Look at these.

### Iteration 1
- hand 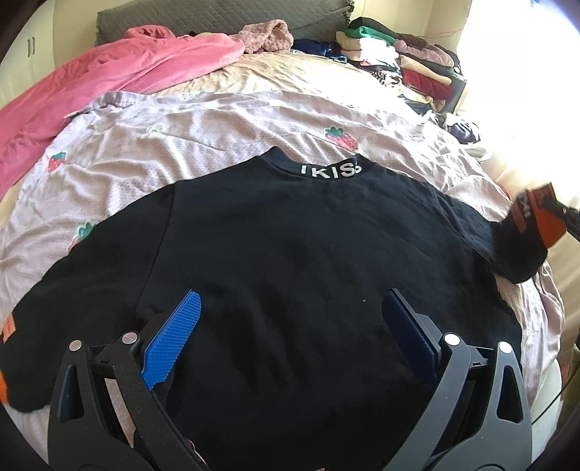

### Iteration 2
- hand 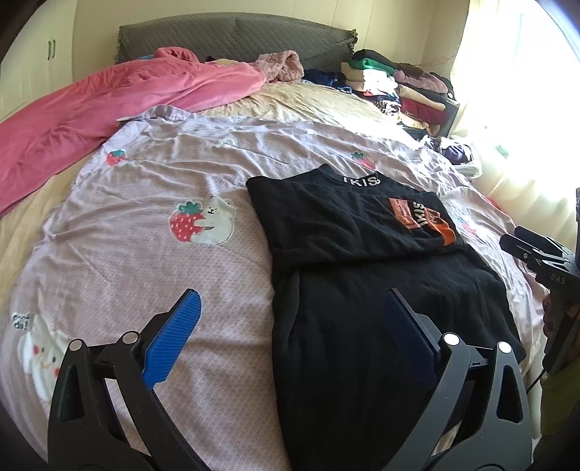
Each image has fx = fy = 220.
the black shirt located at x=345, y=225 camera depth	11 inches
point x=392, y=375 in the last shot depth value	7 inches
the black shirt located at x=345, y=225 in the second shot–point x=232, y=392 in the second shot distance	9 inches
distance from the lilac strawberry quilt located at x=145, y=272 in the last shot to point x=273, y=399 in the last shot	7 inches
